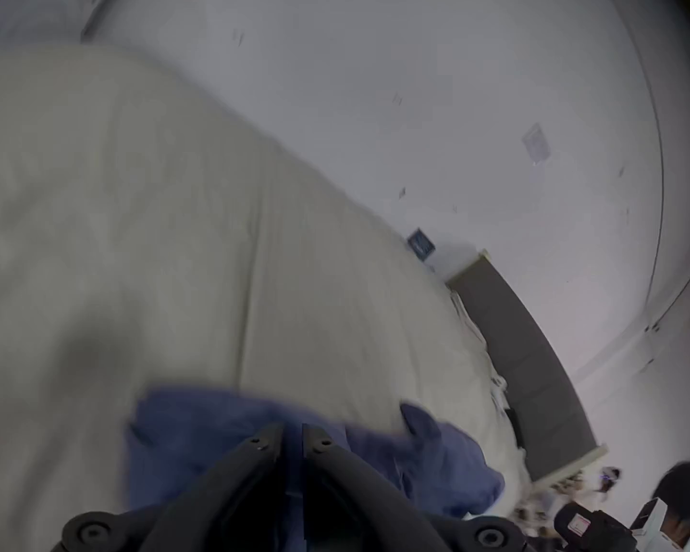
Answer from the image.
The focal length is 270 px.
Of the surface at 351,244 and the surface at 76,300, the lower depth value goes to the surface at 76,300.
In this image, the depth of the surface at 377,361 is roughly 13.0 inches.
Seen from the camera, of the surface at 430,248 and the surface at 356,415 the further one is the surface at 430,248.
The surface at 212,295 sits 7.2 inches from the camera.
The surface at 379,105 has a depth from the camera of 39.3 inches.
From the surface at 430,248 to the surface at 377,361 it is 49.6 inches.
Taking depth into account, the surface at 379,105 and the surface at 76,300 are 46.8 inches apart.
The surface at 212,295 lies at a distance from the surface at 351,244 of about 15.0 inches.
